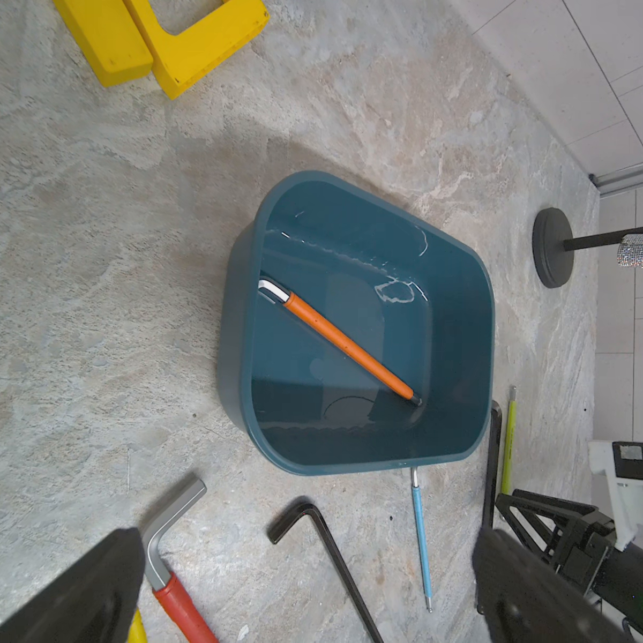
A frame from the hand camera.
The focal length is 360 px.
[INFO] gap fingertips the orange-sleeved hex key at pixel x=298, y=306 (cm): 17.4
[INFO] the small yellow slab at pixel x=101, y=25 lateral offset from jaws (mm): left: 109
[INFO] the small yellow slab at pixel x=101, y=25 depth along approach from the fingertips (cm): 17.5
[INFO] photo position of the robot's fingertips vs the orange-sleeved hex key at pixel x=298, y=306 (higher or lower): lower
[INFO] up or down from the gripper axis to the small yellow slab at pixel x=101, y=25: up
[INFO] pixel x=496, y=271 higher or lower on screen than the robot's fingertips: higher
